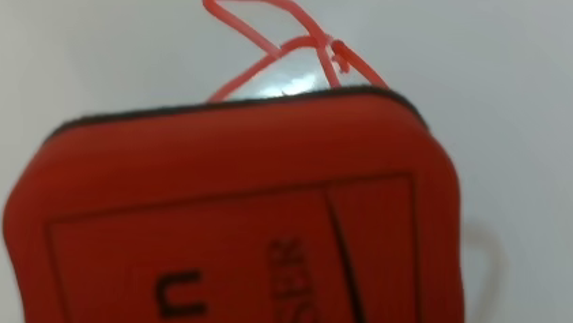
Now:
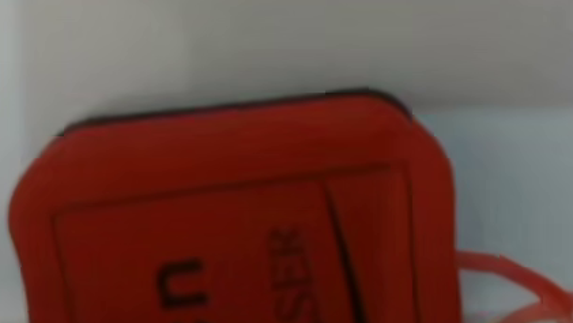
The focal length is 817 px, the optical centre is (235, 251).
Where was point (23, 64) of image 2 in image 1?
out of view
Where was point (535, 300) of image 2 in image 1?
[303, 32]
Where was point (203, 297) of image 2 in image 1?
moved
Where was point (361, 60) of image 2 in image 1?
out of view
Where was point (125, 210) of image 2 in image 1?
moved
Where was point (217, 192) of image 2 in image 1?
moved
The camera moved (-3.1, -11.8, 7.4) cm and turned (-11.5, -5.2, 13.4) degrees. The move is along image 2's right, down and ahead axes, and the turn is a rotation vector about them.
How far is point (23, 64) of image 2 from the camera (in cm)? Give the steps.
Same point in image 1: out of view, so can't triangulate
Depth by eye ≈ 12.4 cm
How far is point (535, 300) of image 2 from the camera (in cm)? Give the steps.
Same point in image 1: (303, 32)
Lens distortion: small
Without the rotation = (303, 32) rotated by (11.5, 5.2, -13.4) degrees = (309, -178)
Parallax in y = -178 - 300 = -478 px
Pixels from centre = -178 - 251 = -429 px
Depth = (focal length · move down - pixels from centre · move ahead) / parallax = (817 · (-11.8) - (-429) · 7.4) / (-478) = (-9640.6 - (-3174.6)) / (-478) = -6466 / (-478) = 13.5 cm
